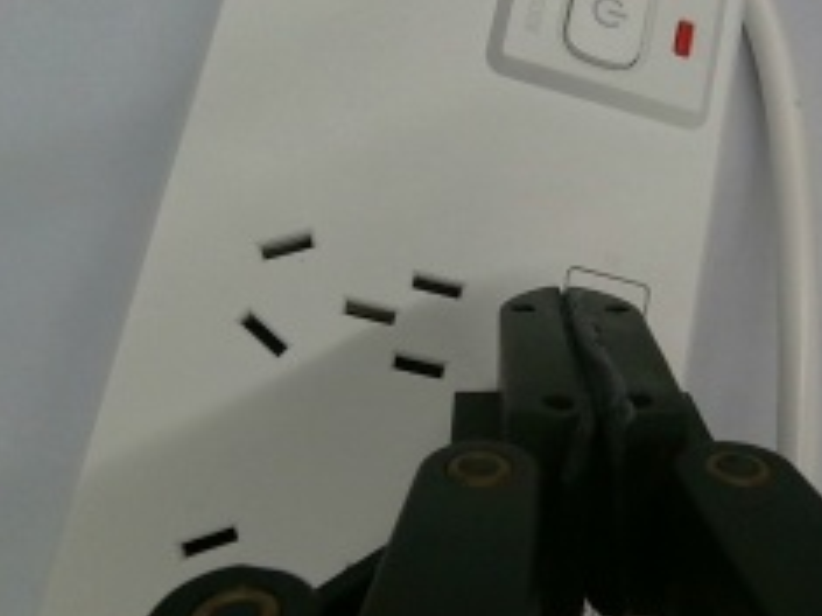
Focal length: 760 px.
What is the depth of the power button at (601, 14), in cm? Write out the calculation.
Physical size ≈ 1.3 cm
Edges: (572, 8), (644, 24)
Size in the image = √((644 − 572)² + (24 − 8)²) = 74 px
Depth = focal length × physical size ÷ size in the image = 760 × 1.3 ÷ 74 = 13.4 cm
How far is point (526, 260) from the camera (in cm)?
12.2
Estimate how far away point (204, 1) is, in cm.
14.4
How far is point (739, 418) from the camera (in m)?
0.15
